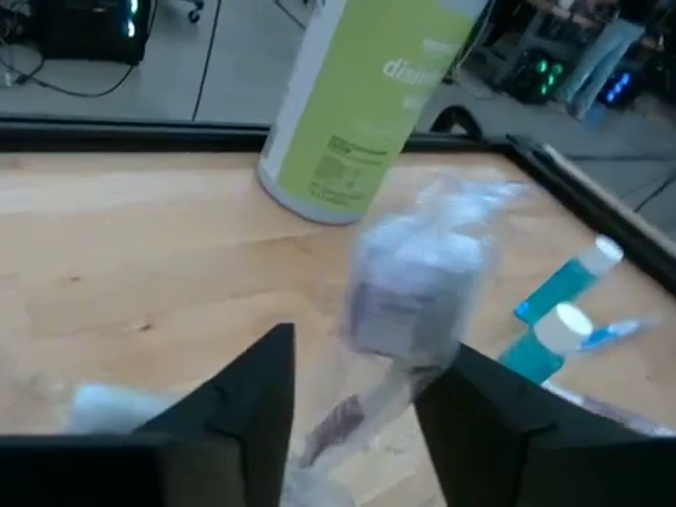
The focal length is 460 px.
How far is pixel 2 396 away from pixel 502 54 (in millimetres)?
5153

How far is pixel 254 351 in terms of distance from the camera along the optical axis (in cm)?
8.7

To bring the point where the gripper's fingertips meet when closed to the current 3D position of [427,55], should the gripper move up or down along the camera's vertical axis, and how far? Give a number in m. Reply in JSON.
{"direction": "up", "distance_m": 0.149}

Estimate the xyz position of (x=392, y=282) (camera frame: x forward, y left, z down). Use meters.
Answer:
(0.080, -0.009, 0.005)

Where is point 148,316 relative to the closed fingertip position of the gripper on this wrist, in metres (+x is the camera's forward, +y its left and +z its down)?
(0.151, 0.114, 0.017)

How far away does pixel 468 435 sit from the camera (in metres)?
0.08

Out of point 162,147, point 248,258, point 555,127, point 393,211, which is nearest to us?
point 248,258

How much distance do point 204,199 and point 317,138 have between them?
0.332ft

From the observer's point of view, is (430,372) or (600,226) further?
(600,226)

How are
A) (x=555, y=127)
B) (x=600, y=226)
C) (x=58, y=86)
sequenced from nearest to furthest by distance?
(x=600, y=226), (x=58, y=86), (x=555, y=127)

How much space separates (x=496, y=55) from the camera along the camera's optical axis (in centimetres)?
463.4

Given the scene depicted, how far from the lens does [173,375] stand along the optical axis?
0.24 meters

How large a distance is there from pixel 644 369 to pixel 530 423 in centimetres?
45.4

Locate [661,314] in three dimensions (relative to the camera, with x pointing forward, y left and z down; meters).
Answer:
(0.527, -0.357, 0.068)

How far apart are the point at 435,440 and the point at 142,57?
2675 millimetres

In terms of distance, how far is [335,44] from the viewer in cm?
30.7

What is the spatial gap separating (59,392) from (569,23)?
524.1 centimetres

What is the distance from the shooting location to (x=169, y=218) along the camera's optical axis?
0.33 meters

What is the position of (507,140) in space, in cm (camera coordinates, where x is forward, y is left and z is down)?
(70.7, -25.5, -17.1)

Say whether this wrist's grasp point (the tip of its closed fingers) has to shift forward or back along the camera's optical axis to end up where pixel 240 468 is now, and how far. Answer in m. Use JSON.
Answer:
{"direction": "back", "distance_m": 0.054}

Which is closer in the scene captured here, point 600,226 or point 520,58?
point 600,226

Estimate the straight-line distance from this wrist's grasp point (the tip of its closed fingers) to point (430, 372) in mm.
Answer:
27

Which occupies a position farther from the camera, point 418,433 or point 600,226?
point 600,226

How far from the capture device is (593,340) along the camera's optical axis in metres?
0.42

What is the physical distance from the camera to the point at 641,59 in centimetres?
480.8

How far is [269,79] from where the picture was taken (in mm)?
2773

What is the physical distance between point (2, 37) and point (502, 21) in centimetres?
419.8
